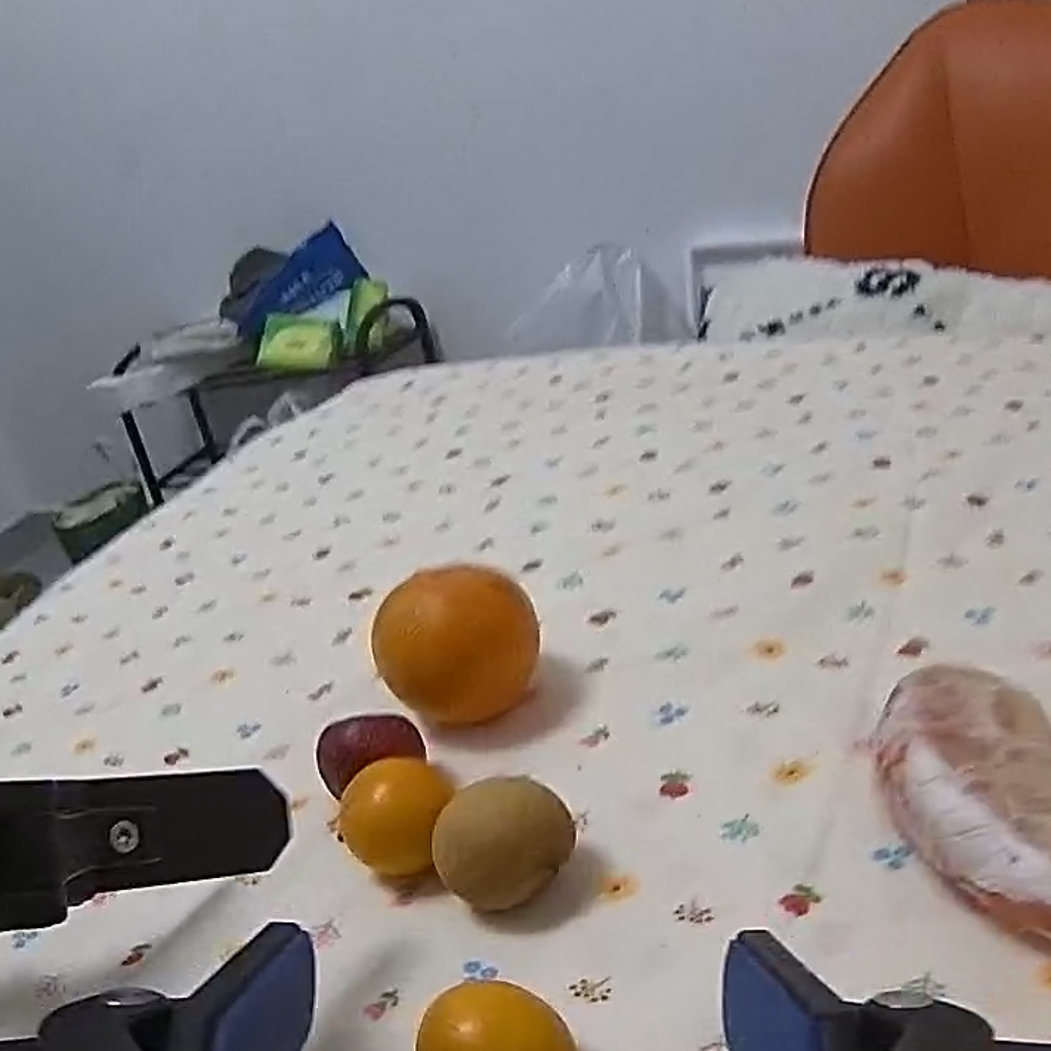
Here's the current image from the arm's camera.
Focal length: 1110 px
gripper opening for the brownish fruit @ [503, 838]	1.0in
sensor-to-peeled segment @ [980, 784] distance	7.4in
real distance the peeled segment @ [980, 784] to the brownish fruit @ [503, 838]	3.5in
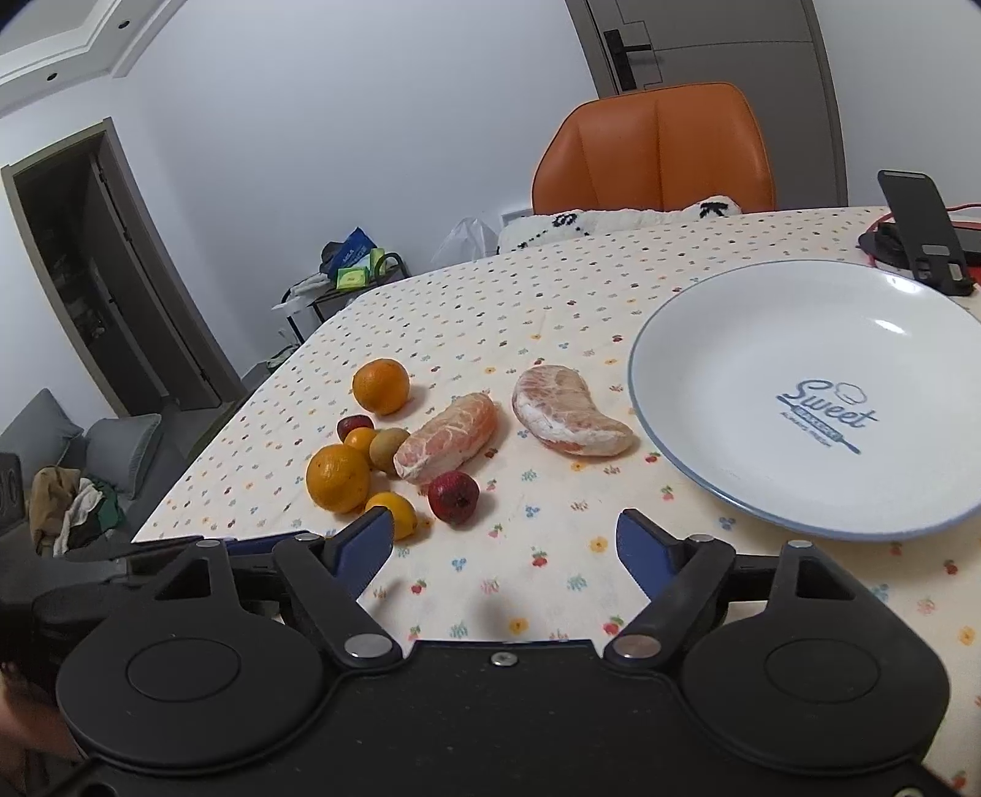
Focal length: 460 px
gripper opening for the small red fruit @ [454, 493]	1.0in
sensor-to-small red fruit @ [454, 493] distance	8.3in
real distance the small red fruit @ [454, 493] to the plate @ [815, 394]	7.5in
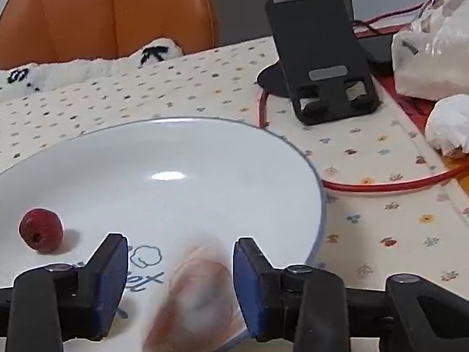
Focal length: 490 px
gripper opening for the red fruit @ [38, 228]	1.0in
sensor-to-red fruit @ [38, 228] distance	10.3in
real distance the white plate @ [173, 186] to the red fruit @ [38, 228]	3.2in
